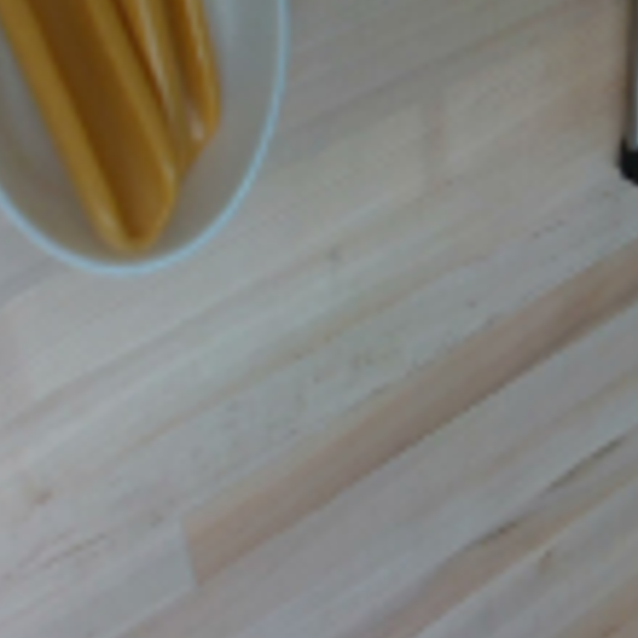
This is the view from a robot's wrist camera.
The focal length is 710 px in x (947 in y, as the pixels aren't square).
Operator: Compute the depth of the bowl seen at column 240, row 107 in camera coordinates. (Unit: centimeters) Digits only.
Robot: 29.0
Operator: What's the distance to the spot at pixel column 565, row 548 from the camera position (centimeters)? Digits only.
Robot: 49.9
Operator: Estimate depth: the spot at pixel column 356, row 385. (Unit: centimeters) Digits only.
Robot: 38.1
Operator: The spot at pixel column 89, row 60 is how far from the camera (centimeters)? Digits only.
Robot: 26.3
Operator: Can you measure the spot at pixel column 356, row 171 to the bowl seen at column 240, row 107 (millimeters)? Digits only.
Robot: 74
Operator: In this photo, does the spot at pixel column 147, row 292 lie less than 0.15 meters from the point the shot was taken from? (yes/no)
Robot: no
